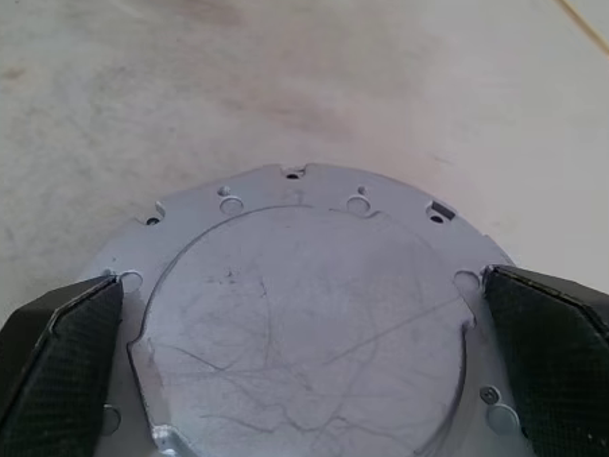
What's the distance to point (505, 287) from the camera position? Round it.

4 in

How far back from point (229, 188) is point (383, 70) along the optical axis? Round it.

4 in

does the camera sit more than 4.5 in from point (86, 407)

no

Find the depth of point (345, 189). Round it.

5 in

